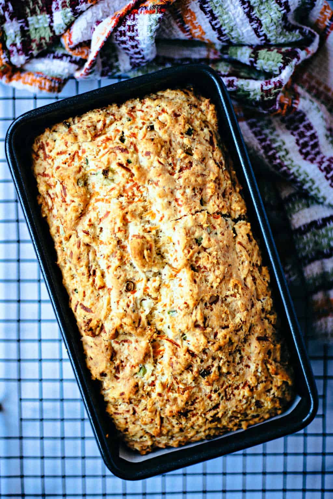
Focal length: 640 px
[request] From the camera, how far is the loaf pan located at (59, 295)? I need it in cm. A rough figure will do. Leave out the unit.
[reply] 40
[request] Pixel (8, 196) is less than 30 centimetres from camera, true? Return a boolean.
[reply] False
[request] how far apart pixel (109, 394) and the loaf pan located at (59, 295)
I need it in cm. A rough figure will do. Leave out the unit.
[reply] 7
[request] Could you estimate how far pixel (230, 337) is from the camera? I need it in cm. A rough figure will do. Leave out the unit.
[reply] 39
